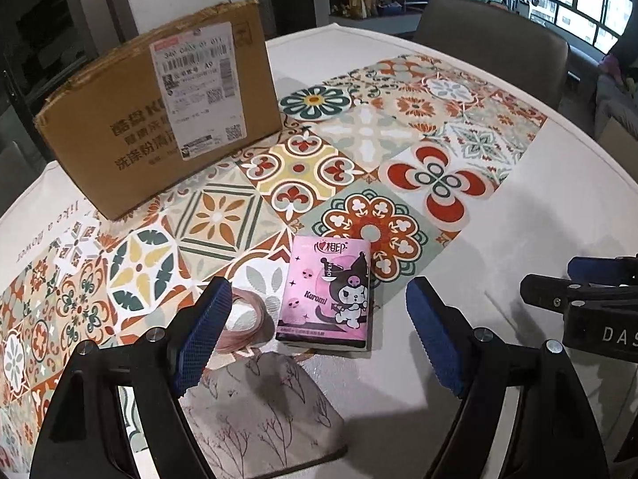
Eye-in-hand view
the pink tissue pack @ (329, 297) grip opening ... 0.050 m
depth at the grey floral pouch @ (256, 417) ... 0.114 m
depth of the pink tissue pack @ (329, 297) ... 0.149 m
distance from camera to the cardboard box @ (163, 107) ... 0.202 m
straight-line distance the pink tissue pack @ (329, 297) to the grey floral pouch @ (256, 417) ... 0.083 m
